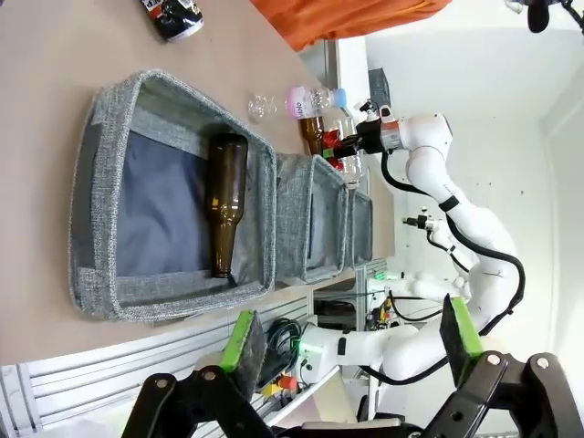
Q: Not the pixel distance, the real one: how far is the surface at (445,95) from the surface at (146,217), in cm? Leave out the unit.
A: 333.4
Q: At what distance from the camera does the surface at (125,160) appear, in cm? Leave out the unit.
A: 32.4
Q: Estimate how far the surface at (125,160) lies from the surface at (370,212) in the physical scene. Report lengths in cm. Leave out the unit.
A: 90.7
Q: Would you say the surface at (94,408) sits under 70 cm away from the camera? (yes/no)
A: yes
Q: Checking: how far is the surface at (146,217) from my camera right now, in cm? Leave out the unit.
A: 35.3
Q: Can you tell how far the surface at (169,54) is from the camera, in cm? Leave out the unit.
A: 38.3
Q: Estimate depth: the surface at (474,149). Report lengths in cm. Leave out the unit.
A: 326.7
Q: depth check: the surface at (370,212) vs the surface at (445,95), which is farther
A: surface at (445,95)
